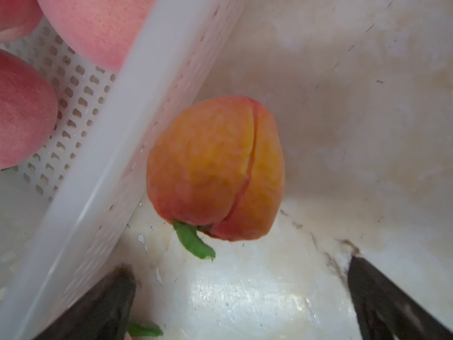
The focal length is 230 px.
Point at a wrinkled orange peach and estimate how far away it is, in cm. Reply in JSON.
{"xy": [215, 175], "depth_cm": 9.6}
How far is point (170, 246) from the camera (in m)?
0.169
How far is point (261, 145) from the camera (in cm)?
10.9
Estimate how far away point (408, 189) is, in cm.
14.1
